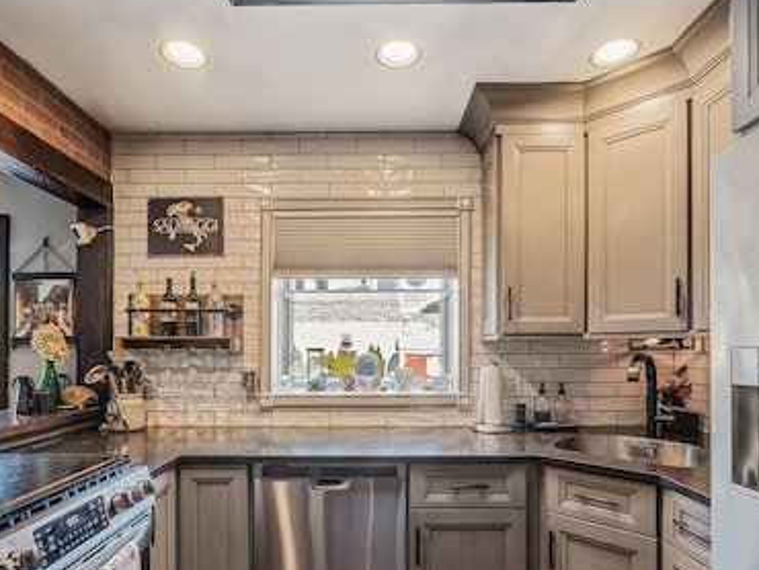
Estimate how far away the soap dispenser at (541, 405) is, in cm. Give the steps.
Endpoints: (541, 381), (541, 423)
Actual size ≈ 21.1 cm
Apparent size = 423 - 381 = 42 px
Focal length ≈ 560 px
Depth = focal length * actual size / apparent size = 560 * 21.1 / 42 = 281.3 cm
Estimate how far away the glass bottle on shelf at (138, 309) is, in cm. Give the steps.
Endpoints: (138, 281), (139, 338)
Actual size ≈ 28.8 cm
Apparent size = sqrt((139 - 138)^2 + (338 - 281)^2) = 57 px
Depth = focal length * actual size / apparent size = 560 * 28.8 / 57 = 282.9 cm
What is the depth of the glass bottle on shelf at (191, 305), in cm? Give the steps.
Endpoints: (192, 273), (192, 337)
Actual size ≈ 32.4 cm
Apparent size = 337 - 273 = 64 px
Depth = focal length * actual size / apparent size = 560 * 32.4 / 64 = 283.5 cm
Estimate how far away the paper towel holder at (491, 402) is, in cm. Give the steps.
Endpoints: (493, 362), (493, 433)
Actual size ≈ 34.3 cm
Apparent size = 433 - 362 = 71 px
Depth = focal length * actual size / apparent size = 560 * 34.3 / 71 = 270.5 cm
